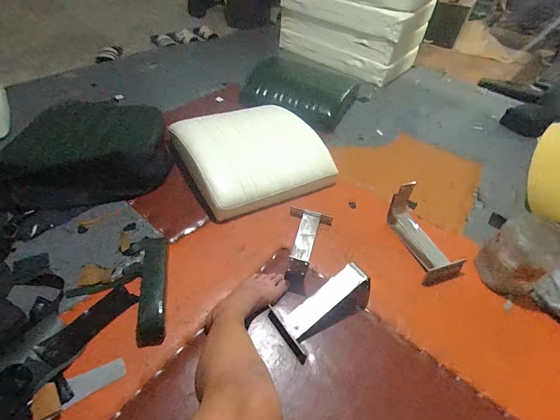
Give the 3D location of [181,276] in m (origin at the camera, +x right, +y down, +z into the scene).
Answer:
(-0.261, 0.178, 0.841)

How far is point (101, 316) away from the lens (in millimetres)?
784

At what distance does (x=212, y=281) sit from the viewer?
86.1 cm

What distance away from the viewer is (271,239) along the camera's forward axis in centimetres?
99.6

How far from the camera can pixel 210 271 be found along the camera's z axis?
2.897ft

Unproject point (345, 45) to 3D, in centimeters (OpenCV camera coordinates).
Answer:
(42.6, -107.0, 205.5)

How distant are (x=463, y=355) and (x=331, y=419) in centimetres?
38.6

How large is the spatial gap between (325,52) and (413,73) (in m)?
0.60

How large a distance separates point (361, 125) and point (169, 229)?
1.06 m

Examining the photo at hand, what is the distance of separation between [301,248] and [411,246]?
0.35m

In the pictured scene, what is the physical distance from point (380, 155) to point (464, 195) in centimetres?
34.1

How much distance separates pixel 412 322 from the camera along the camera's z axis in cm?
86.4

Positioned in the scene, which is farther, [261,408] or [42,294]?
[42,294]

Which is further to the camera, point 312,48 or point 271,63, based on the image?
point 312,48

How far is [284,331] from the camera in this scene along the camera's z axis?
0.79 metres

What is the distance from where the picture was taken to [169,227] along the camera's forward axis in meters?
1.00

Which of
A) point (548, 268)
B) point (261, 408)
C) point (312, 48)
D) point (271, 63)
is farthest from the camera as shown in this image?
point (312, 48)

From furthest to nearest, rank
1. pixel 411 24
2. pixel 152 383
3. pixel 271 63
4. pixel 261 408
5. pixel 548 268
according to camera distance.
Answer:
pixel 411 24 > pixel 271 63 > pixel 548 268 > pixel 152 383 > pixel 261 408

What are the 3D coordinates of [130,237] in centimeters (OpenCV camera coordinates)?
(-43.9, 8.0, 92.9)

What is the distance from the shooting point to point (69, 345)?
715mm

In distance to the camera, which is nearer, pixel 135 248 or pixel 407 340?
pixel 407 340

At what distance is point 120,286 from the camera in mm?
834

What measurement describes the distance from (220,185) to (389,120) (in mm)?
1075
